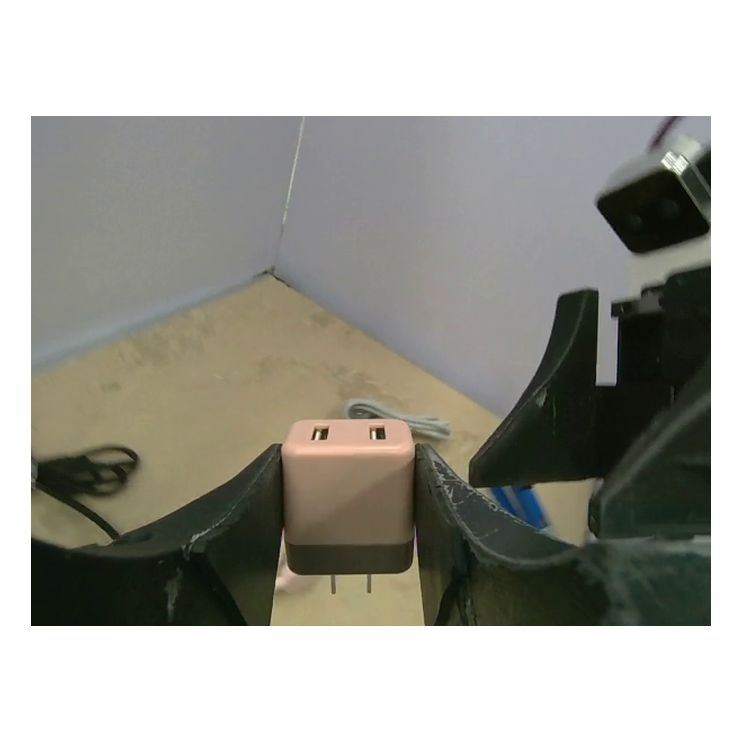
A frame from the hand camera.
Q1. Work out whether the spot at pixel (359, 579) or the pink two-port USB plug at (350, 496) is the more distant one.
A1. The spot at pixel (359, 579)

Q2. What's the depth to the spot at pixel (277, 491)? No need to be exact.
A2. 118mm

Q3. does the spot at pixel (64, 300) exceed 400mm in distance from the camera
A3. Yes

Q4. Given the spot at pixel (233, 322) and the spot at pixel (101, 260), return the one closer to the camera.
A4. The spot at pixel (101, 260)

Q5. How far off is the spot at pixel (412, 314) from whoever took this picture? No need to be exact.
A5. 820mm

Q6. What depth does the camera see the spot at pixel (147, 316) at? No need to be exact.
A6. 690mm

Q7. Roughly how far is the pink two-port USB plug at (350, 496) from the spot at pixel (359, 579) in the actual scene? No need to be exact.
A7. 397mm

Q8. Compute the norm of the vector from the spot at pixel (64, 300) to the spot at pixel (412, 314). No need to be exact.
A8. 537mm

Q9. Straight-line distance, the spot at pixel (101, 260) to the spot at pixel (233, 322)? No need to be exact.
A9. 214mm

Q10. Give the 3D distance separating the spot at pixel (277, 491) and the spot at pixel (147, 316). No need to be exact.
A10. 668mm

